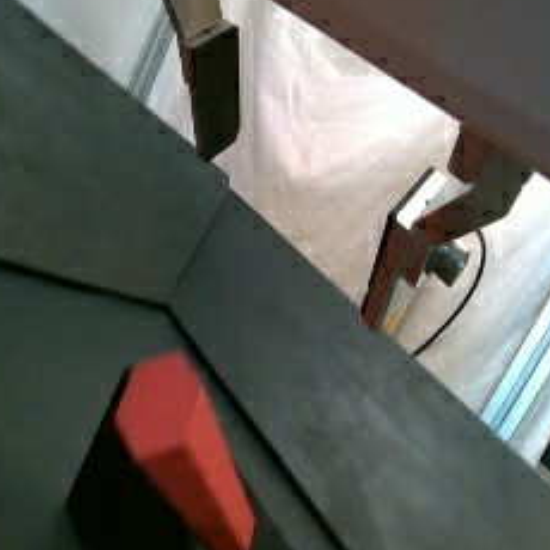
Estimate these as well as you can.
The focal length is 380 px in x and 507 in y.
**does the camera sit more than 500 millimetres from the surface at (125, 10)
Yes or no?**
yes

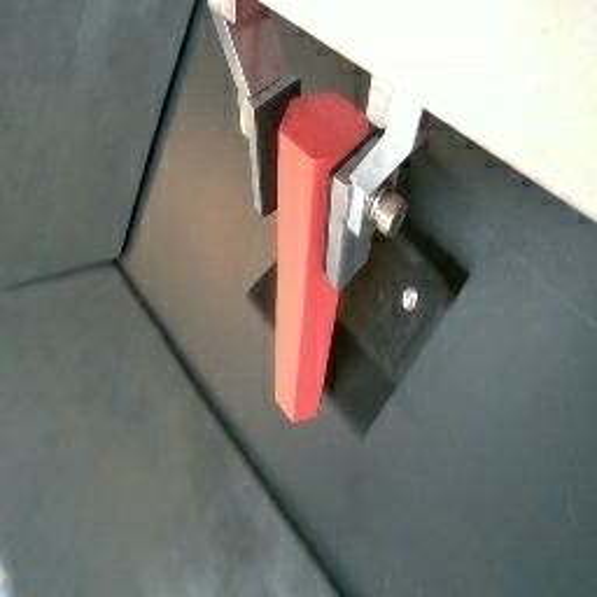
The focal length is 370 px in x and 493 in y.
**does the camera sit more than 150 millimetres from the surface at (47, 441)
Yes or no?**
yes

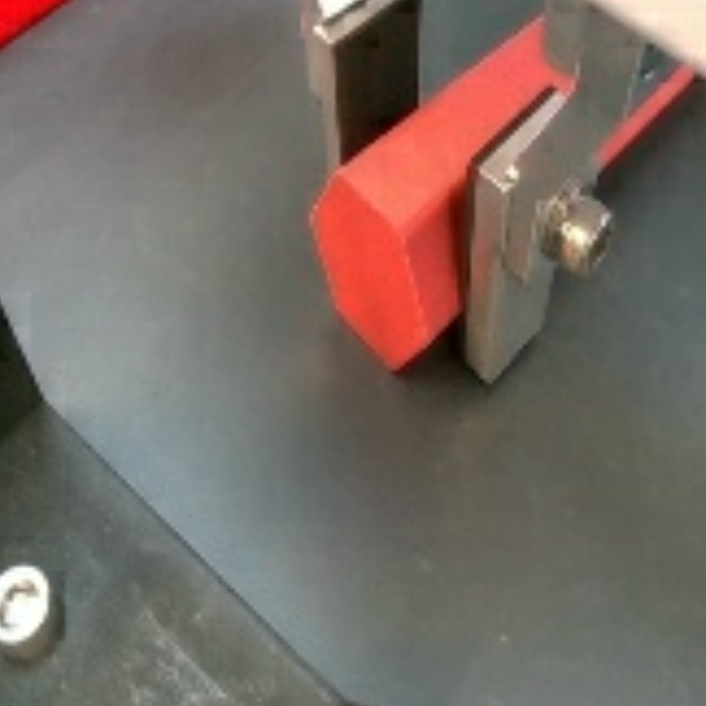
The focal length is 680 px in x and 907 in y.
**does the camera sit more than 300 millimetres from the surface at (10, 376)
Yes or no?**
no

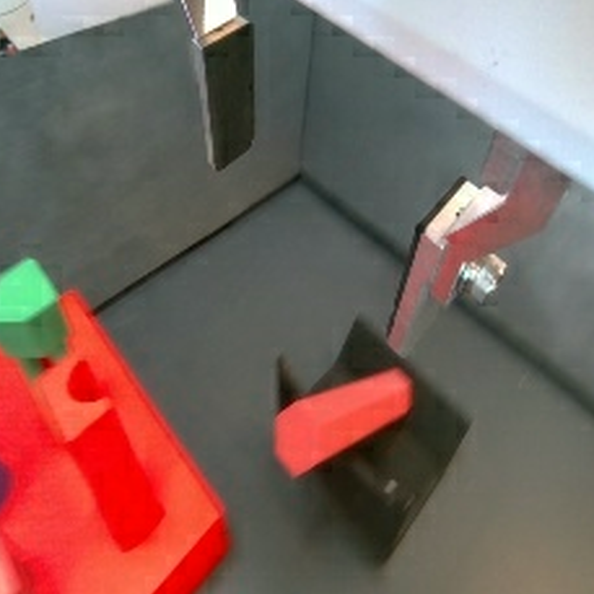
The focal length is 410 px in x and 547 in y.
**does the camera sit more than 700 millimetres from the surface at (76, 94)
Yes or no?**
no

